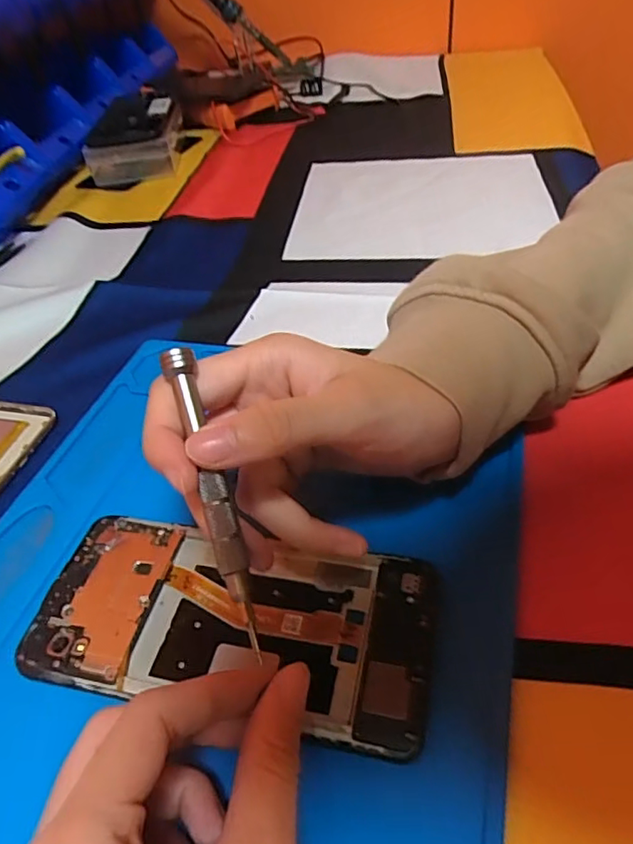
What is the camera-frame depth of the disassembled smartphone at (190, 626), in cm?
21.2
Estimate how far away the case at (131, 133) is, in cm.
59.1
